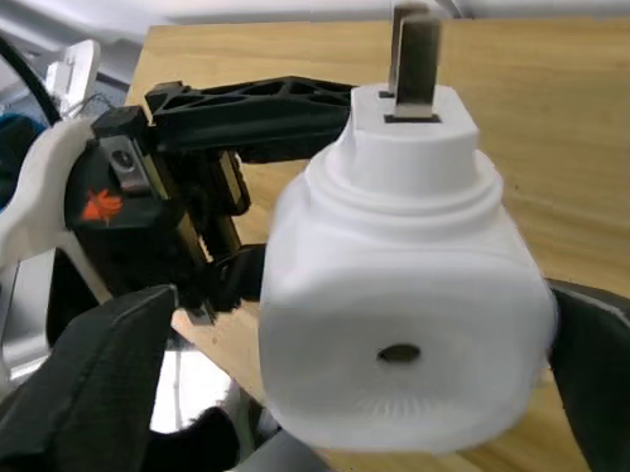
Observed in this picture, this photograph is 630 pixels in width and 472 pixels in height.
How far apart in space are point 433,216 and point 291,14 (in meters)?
0.423

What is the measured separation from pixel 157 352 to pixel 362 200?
0.046 m

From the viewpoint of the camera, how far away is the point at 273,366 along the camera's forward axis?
0.298ft

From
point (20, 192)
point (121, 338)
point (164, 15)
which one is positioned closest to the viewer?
point (121, 338)

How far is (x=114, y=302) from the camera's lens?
8.7 cm

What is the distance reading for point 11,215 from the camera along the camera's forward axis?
0.399 feet

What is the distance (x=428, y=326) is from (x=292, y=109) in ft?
0.229

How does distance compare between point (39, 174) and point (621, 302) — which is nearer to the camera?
point (621, 302)

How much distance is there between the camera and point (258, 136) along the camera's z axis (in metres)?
0.132

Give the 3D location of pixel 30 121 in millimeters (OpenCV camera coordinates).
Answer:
(-90, -36, 155)

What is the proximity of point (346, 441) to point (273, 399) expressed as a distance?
0.018 m

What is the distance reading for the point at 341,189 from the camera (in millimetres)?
83

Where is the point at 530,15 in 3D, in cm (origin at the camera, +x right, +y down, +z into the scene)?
(13.2, -13.4, 30.0)

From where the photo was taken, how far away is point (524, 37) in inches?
11.64

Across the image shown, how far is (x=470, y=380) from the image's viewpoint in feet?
0.301

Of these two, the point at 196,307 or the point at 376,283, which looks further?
the point at 196,307

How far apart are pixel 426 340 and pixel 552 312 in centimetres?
2.2

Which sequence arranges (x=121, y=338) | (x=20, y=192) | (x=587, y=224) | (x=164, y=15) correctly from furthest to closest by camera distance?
(x=164, y=15) → (x=587, y=224) → (x=20, y=192) → (x=121, y=338)

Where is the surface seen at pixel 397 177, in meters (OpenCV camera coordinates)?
(0.013, -0.009, 0.077)

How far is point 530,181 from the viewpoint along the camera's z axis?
0.279 meters

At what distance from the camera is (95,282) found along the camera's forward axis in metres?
0.136

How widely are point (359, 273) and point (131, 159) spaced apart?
77mm
